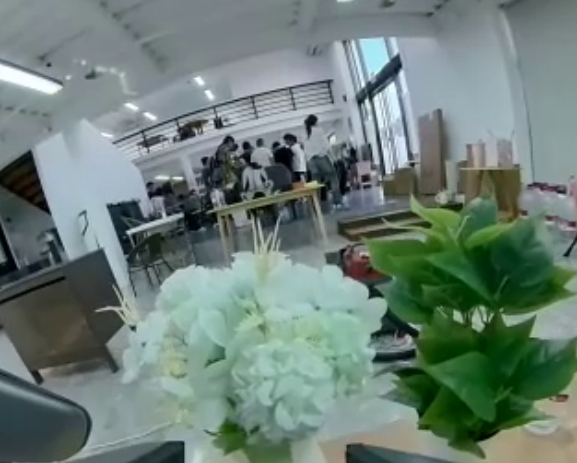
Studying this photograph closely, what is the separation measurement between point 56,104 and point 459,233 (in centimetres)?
467.8

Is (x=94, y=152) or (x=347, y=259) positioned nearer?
(x=347, y=259)

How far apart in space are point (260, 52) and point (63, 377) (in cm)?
429.3

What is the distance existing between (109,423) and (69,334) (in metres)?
0.732

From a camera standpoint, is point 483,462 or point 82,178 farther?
point 82,178

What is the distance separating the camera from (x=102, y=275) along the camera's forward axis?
66.02 inches

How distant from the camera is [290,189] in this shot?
3.567 meters

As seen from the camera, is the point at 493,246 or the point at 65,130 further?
the point at 65,130

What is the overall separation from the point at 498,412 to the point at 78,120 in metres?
5.016

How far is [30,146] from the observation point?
3.458 metres

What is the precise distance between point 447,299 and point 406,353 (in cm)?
108.4

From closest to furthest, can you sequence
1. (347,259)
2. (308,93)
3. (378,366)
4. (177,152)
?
(378,366)
(347,259)
(177,152)
(308,93)

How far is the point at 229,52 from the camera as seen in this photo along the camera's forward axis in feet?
11.715

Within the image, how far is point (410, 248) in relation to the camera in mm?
254

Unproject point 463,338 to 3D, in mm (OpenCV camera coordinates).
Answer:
(176, 96, 240)

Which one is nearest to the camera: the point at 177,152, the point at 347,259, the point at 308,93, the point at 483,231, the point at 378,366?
the point at 483,231

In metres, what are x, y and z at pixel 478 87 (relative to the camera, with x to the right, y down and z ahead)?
(2.370, -1.924, 3.214)

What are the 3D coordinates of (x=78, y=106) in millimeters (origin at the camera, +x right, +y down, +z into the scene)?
(-2836, -1941, 3333)

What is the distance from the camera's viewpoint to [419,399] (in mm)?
253

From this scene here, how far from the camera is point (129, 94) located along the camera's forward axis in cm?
362.7

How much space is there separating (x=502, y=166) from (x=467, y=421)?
2.754 m

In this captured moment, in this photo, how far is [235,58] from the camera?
3.658 m

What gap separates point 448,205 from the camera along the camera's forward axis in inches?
145.24
